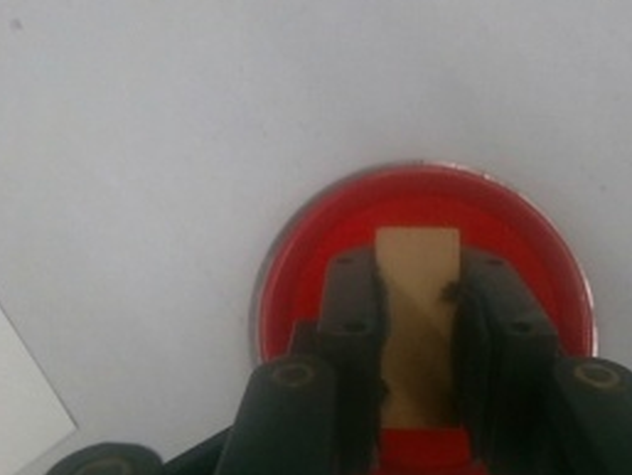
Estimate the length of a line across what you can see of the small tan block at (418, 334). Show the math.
Actual span ≈ 3.7 cm
Edge pixels: (418, 227), (418, 429)
Apparent span = 429 - 227 = 202 px
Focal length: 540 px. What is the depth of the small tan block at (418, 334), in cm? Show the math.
Distance from the camera = focal length * actual span / apparent span = 540 * 3.7 / 202 = 9.9 cm
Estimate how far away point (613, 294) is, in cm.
13.8
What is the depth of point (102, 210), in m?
0.14
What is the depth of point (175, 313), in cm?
13.5
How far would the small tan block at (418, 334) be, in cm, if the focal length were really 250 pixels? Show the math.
Distance from the camera = focal length * actual span / apparent span = 250 * 3.7 / 202 = 4.6 cm
